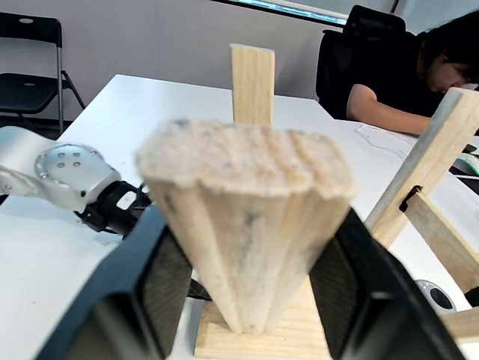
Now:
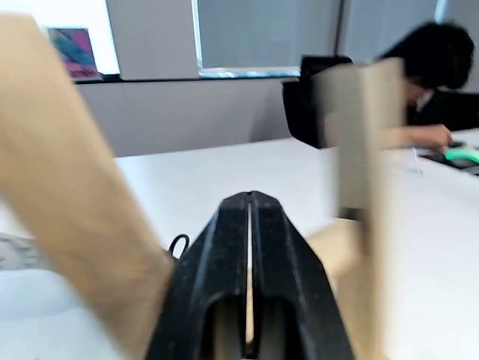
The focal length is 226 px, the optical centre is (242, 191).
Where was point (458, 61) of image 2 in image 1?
out of view
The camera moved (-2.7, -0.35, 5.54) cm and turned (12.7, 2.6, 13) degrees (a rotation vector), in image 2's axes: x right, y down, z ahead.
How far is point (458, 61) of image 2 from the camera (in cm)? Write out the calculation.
Match in image 1: out of view, so can't triangulate
Estimated depth ≈ 68.9 cm
